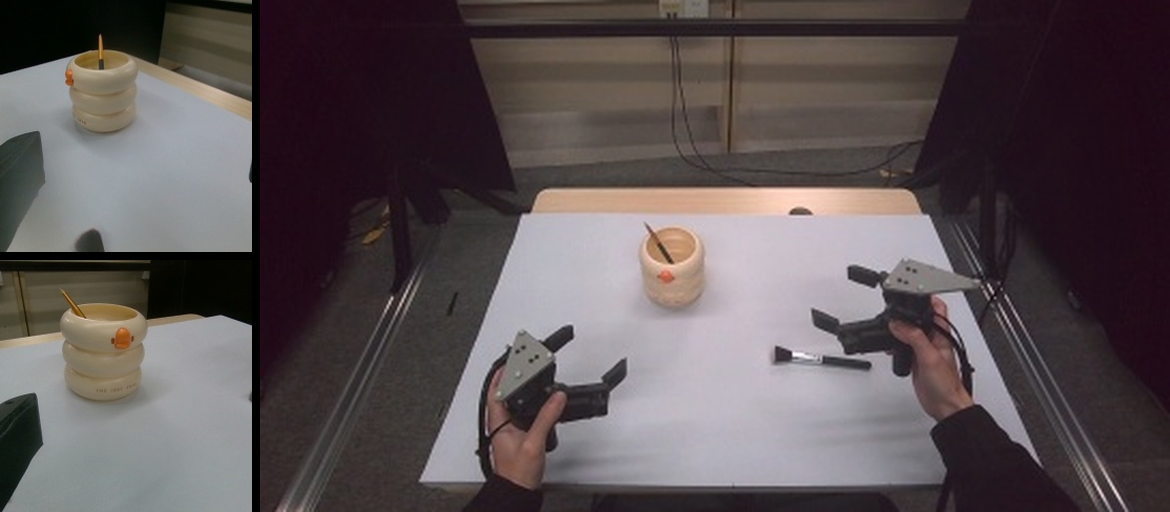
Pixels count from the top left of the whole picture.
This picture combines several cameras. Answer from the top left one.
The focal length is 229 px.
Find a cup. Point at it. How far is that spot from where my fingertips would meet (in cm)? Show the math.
Where the fingertips would meet: pixel (144, 139), depth ≈ 11.2 cm
Cup: pixel (102, 90), depth ≈ 29.9 cm
Forward = object depth − fingertip depth = 29.9 − 11.2 = 18.7 cm
Right of the fingertips ≈ -4.1 cm
Down from the fingertips ≈ -5.2 cm
Straight-line distance = √(forward² + right² + down²) = √(18.7² + (-4.1)² + (-5.2)²) = 19.8 cm
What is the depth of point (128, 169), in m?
0.287
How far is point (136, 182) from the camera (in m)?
0.271
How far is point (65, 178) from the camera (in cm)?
27.5
